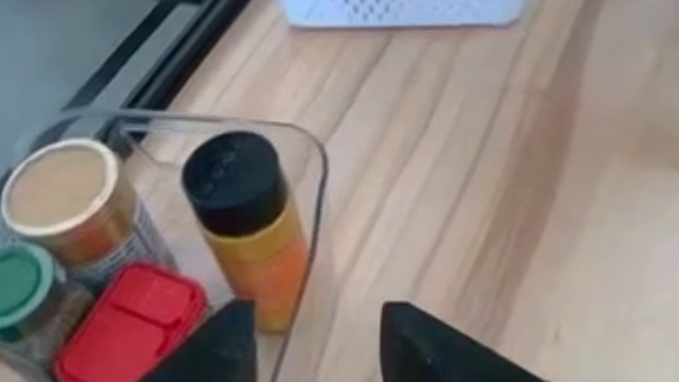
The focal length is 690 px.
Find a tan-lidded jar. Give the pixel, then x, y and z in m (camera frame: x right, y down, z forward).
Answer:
(67,195), at (-0.124, 0.002, 0.303)

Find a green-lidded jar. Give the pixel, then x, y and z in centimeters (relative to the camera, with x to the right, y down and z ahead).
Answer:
(11,289), at (-13.9, 4.2, 27.8)

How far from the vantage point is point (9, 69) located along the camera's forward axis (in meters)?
1.98

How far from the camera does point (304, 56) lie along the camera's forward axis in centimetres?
51.6

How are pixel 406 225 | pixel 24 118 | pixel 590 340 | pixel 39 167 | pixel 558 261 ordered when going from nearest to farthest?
pixel 39 167 → pixel 590 340 → pixel 558 261 → pixel 406 225 → pixel 24 118

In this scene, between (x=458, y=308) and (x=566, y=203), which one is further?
(x=566, y=203)

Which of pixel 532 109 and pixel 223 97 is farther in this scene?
pixel 223 97

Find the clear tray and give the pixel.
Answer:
(306, 165)

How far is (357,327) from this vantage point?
0.37 meters

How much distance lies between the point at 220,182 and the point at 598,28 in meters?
0.31

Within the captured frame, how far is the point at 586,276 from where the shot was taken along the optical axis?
1.224 ft

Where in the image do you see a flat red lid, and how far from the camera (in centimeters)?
(131,336), 28.6 centimeters

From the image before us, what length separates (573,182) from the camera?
0.41 metres

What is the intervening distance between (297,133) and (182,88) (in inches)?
4.24

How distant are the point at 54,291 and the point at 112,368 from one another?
41 mm

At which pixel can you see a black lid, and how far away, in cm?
[244,223], 29.6 cm

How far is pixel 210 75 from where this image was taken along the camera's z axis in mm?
518

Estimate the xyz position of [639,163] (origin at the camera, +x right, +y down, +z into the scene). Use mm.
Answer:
(168, -15, 414)

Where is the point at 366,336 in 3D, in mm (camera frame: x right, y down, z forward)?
(13, 77, 367)

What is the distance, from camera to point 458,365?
0.08 meters

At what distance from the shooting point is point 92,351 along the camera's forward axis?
28.4cm

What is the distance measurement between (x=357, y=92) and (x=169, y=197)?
0.15m
